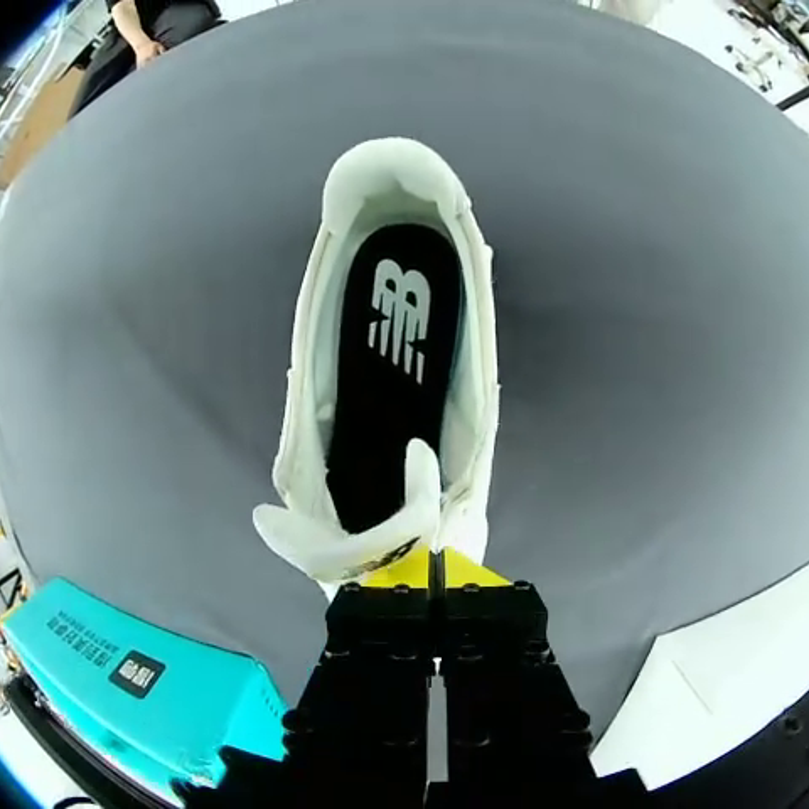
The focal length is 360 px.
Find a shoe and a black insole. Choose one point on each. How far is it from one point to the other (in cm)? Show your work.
Shoe: pixel (391, 405), depth ~ 17.9 cm
Black insole: pixel (401, 295), depth ~ 16.8 cm
Offset in the image plane ~ 5.4 cm
Depth offset = 17.9 - 16.8 = 1.1 cm
Total distance = sqrt(offset in the image plane**2 + depth offset**2) = sqrt(5.4**2 + 1.1**2) = 5.5 cm
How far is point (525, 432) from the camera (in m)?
0.222
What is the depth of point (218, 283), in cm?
20.2
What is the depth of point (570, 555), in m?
0.238
